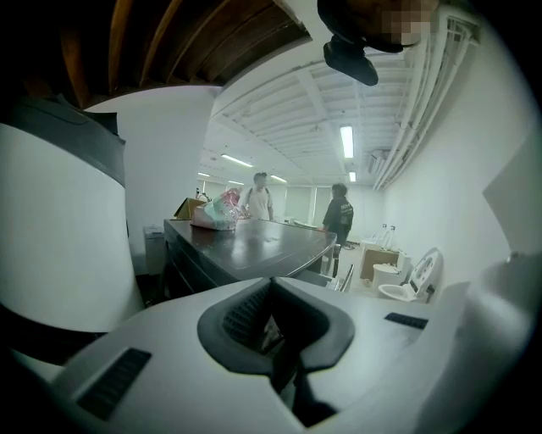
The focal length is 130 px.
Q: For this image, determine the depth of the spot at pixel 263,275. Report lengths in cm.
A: 17cm.
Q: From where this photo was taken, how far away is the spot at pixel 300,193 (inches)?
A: 199in.
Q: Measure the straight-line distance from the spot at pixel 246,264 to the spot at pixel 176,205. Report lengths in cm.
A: 155cm.
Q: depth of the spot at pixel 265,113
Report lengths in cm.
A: 201cm.
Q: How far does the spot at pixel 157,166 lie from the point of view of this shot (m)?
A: 1.05m.
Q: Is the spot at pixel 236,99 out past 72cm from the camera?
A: Yes.
